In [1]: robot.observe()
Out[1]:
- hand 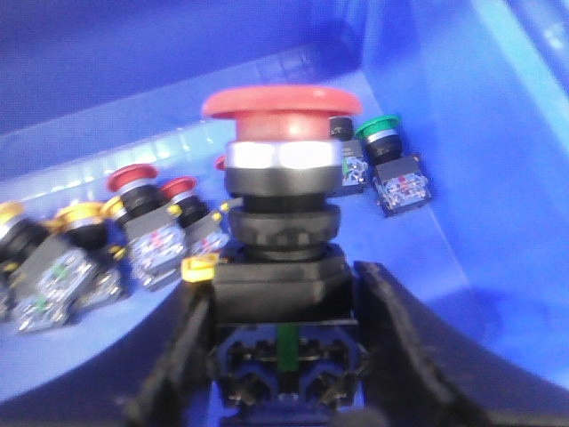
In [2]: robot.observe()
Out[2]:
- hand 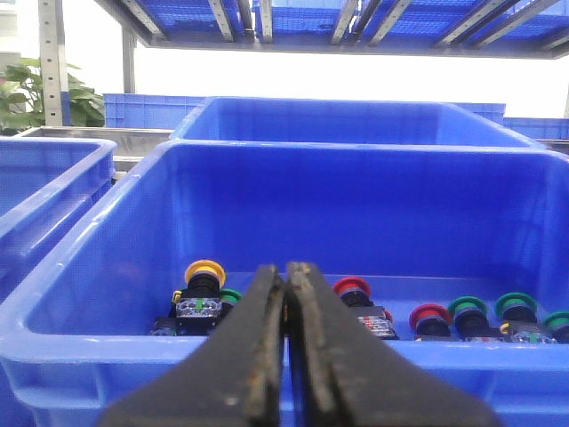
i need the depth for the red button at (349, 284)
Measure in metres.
0.410 m
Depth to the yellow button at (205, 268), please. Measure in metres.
0.416 m
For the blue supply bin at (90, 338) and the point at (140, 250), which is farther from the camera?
the point at (140, 250)
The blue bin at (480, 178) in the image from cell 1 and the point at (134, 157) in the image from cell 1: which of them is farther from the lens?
the point at (134, 157) in the image from cell 1
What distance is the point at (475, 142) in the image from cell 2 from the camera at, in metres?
0.643 m
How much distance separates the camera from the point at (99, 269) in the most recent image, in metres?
0.277 m
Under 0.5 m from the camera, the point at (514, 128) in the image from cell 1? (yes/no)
yes
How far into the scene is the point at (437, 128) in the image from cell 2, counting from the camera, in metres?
0.780 m
